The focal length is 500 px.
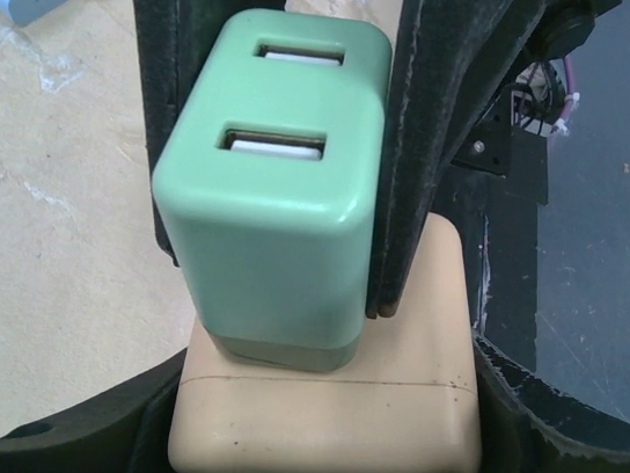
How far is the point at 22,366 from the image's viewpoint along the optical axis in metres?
0.28

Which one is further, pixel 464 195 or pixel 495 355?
pixel 464 195

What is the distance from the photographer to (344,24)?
74mm

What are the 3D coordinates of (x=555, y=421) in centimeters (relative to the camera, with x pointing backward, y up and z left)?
(-7.3, -2.9, -3.8)

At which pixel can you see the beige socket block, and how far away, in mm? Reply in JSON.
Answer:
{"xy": [336, 422], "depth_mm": 86}

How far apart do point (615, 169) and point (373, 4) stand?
0.902 ft

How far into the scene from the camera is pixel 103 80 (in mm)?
333

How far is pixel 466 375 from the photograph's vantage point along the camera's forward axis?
3.58 inches

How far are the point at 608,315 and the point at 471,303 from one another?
14.2 cm

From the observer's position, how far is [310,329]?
0.08 metres

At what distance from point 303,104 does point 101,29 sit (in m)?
0.33

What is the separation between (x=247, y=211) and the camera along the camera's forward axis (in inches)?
2.25

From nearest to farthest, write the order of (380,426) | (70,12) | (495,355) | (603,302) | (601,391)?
(380,426) → (495,355) → (70,12) → (601,391) → (603,302)

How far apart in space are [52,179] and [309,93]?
0.28 m

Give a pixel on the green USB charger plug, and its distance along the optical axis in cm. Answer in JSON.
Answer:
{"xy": [266, 231], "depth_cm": 5.8}

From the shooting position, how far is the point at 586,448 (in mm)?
55

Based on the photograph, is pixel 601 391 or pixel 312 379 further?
pixel 601 391

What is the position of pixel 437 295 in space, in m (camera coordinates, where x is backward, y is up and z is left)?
(-0.100, -0.012, -0.025)

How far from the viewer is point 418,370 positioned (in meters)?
0.09
